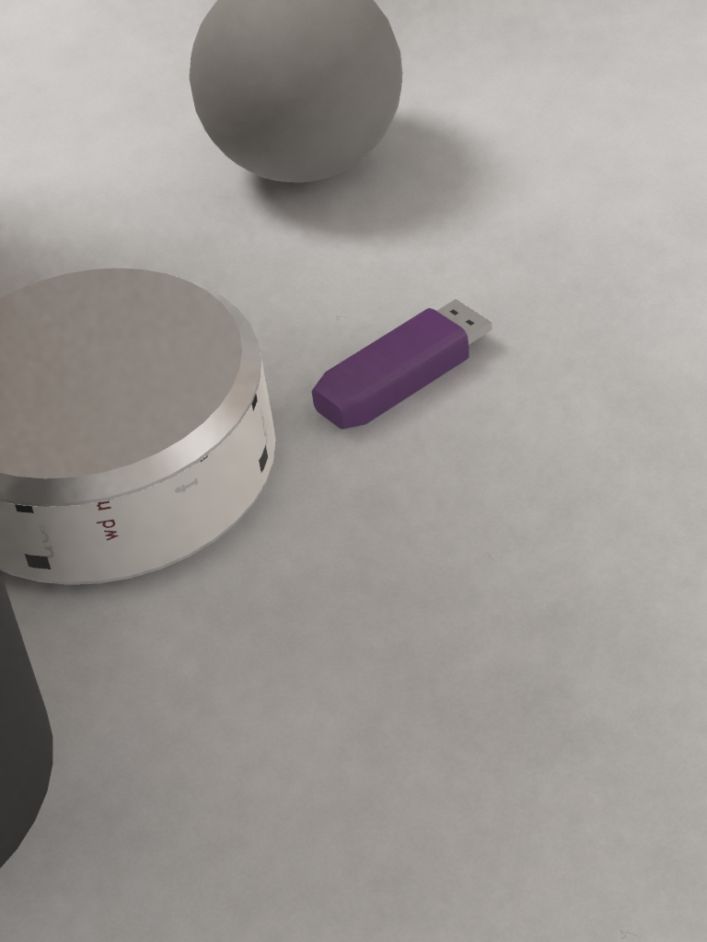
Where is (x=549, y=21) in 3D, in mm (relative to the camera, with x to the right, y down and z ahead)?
(63, -144, 629)

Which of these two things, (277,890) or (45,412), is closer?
(277,890)

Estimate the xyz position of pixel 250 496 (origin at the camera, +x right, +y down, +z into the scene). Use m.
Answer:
(-0.025, 0.006, 0.474)

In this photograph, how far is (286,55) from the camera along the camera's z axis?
0.53m

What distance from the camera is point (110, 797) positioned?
1.383ft

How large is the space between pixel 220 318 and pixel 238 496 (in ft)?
0.15

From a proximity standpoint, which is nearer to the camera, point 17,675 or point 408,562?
point 17,675

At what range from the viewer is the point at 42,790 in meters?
0.42

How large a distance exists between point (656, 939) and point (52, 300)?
0.22m

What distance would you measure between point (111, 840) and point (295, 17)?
0.24 meters

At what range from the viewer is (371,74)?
1.782 feet

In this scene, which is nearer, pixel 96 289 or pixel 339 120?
pixel 96 289

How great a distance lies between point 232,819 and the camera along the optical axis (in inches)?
16.30

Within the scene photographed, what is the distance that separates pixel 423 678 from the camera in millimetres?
436

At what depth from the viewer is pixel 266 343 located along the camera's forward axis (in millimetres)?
527

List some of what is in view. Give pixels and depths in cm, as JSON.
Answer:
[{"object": "plug", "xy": [398, 364], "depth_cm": 49.8}]

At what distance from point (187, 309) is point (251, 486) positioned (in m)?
0.05

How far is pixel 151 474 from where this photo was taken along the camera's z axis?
1.464ft
